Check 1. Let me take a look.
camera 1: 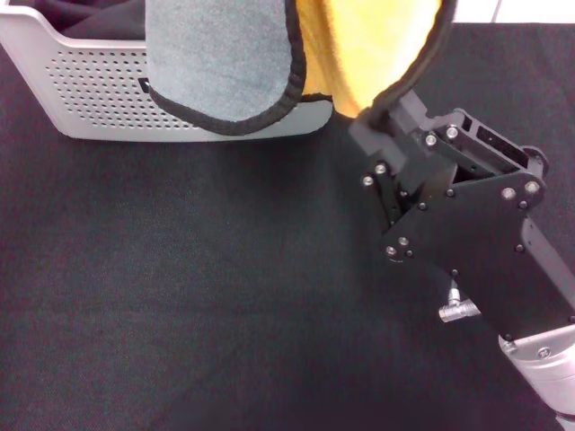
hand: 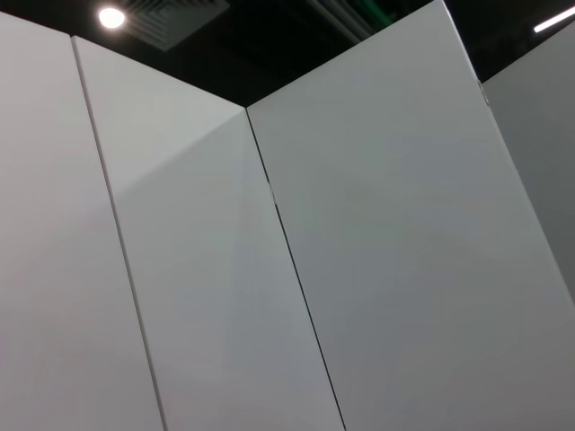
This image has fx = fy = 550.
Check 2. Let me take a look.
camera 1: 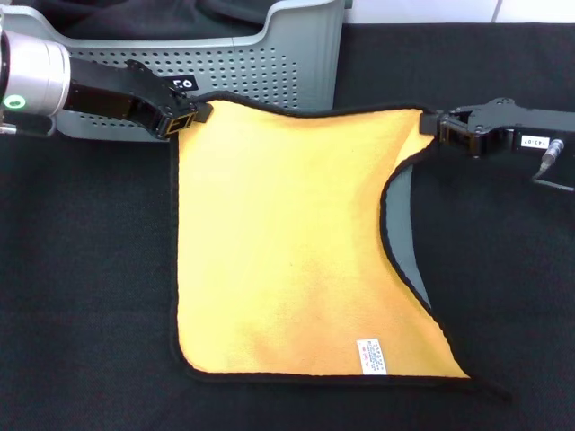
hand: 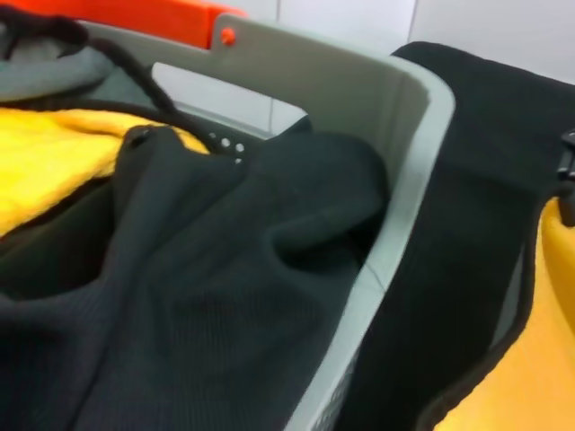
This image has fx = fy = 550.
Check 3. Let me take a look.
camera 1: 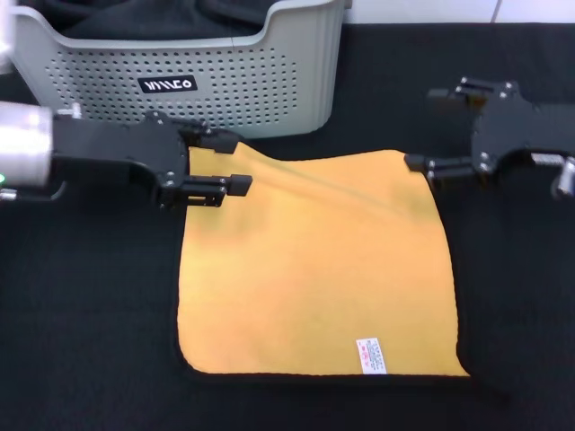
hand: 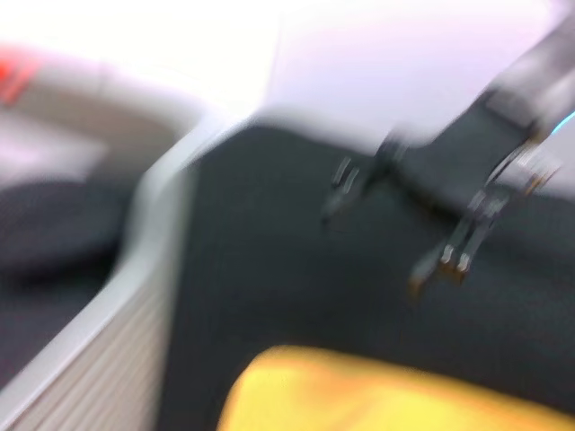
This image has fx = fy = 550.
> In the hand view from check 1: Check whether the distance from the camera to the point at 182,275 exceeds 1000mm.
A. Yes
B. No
B.
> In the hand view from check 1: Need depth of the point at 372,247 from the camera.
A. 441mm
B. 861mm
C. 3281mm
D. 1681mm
B.
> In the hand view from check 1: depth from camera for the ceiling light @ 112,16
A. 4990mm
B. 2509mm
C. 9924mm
B.
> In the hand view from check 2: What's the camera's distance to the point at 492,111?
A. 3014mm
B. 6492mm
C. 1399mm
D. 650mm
D.
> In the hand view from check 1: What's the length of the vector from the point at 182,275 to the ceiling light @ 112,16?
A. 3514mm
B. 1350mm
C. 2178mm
C.
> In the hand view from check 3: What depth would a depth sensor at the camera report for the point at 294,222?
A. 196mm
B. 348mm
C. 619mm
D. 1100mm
C.
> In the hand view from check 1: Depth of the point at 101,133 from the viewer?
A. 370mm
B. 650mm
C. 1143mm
B.
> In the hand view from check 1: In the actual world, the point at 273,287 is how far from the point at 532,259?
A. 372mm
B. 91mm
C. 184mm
A.
